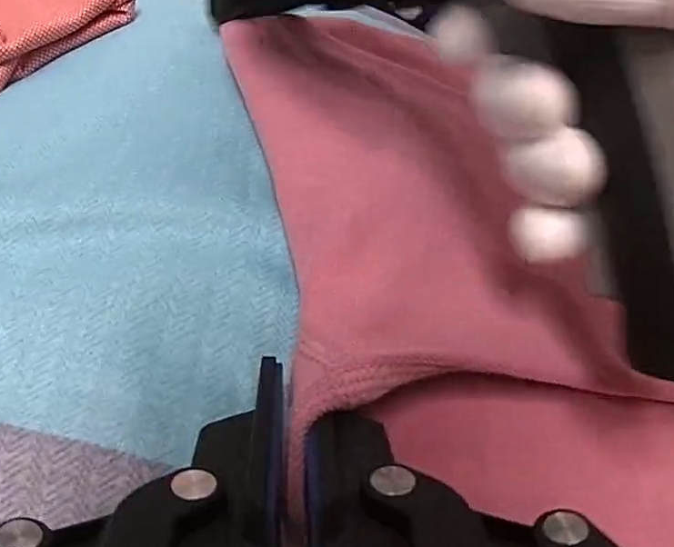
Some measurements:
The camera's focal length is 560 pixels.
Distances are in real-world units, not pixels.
The direct distance between point (x=279, y=99) and point (x=296, y=198) works out to 4.3 centimeters.
Taking depth into account, point (x=255, y=99) and point (x=247, y=144) are 1.8 centimeters apart.
The distance from the camera to point (x=255, y=99) is 17.7 centimeters.
The depth of point (x=247, y=144) is 17.2 centimeters.
Judging by eye, point (x=296, y=198) is 15.4 centimeters from the camera.
